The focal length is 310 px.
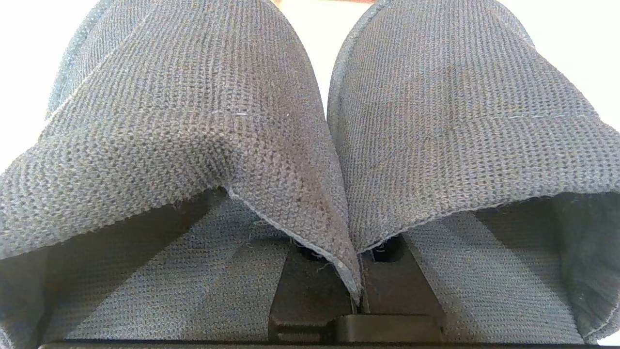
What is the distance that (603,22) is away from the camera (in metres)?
0.549

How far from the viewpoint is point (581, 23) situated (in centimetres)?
54.9

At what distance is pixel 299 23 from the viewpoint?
0.542m

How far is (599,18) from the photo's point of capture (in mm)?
548

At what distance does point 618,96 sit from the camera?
0.564 m

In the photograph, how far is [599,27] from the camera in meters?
0.550

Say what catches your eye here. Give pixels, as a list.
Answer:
- slippers (310, 120)

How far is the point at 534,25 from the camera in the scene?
0.547 m
